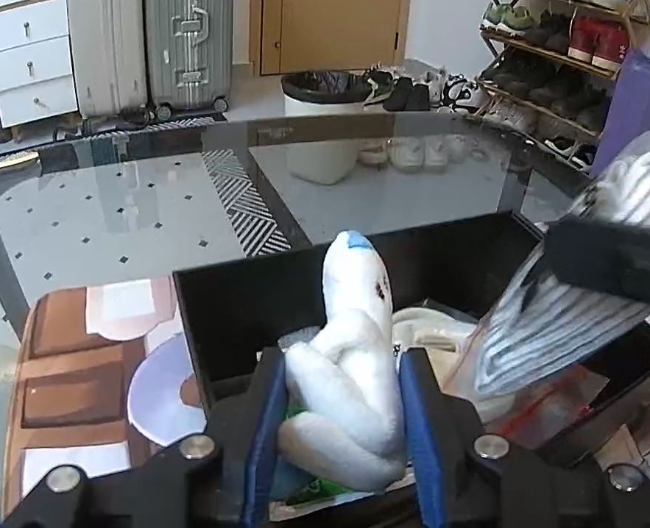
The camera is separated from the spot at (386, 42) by 2.43 m.
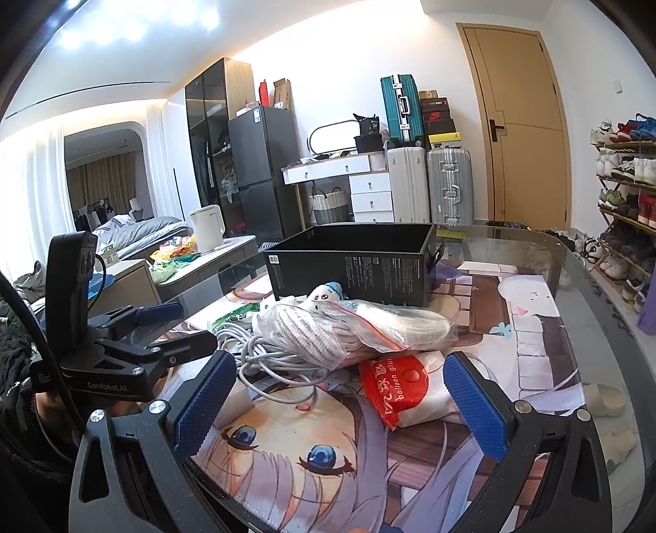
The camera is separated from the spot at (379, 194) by 1.95 m.
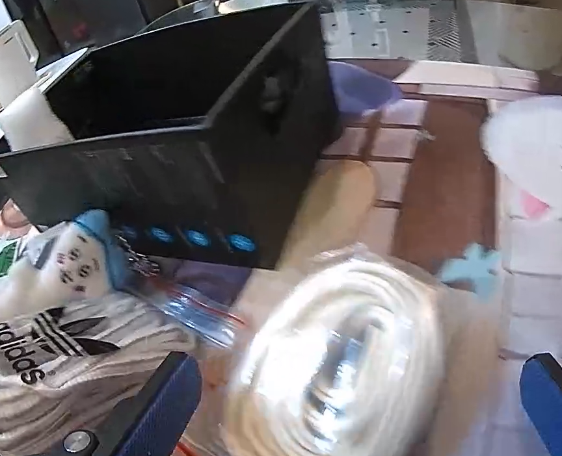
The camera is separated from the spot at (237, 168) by 0.14 m.
